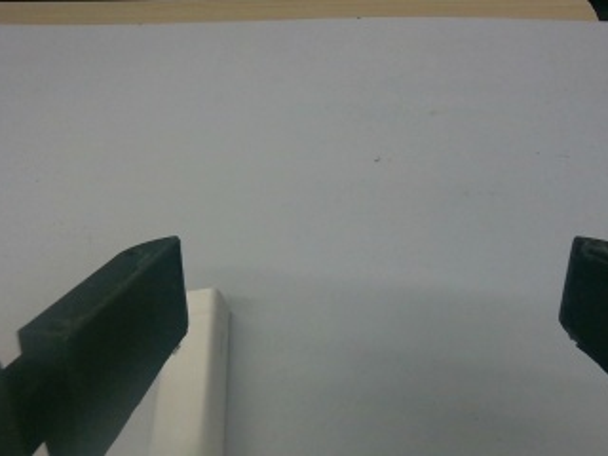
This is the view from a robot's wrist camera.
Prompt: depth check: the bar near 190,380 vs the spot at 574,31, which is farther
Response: the spot at 574,31

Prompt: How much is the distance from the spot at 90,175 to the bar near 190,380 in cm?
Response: 16.8 cm

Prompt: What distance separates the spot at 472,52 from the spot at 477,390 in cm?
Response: 23.6 cm

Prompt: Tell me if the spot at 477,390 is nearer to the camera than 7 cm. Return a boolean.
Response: false

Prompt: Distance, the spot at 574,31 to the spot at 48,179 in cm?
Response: 36.9 cm

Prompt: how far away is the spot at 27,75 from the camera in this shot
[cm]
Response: 36.0 cm

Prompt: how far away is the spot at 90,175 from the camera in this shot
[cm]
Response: 26.1 cm

